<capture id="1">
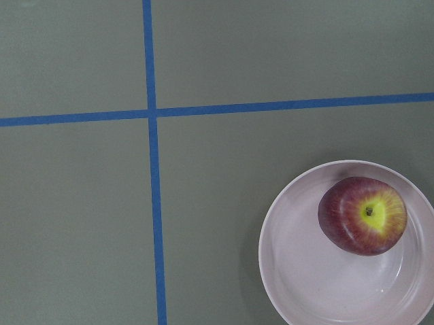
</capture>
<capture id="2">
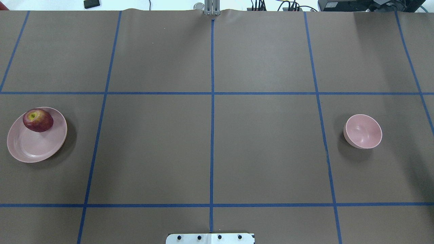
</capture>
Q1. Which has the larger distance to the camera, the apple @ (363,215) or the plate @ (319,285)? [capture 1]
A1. The plate.

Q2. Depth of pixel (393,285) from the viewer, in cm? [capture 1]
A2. 35.2 cm.

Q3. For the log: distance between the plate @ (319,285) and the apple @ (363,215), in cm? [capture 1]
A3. 10.7 cm.

